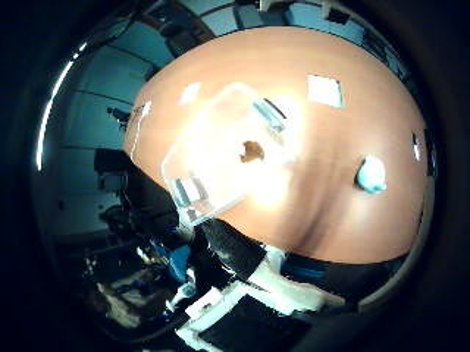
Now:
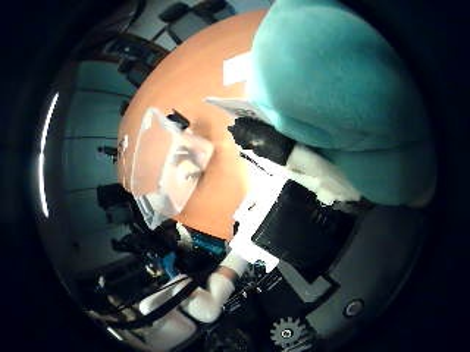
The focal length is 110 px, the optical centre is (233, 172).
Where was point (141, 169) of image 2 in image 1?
[184, 149]
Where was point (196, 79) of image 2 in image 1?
[273, 76]
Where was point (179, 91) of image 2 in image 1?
[248, 79]
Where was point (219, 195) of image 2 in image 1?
[278, 201]
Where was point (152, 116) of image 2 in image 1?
[231, 94]
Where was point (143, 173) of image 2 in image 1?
[183, 154]
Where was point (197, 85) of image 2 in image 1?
[275, 83]
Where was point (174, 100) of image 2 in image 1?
hidden
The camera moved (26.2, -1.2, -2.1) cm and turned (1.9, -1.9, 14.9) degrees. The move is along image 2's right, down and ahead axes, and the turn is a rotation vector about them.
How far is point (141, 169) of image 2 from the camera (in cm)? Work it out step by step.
Same point in image 1: (184, 149)
Lens distortion: too large to triangulate
Estimated depth: about 46.1 cm
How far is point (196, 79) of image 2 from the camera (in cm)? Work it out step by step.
Same point in image 1: (273, 76)
Lens distortion: too large to triangulate
Estimated depth: about 42.4 cm
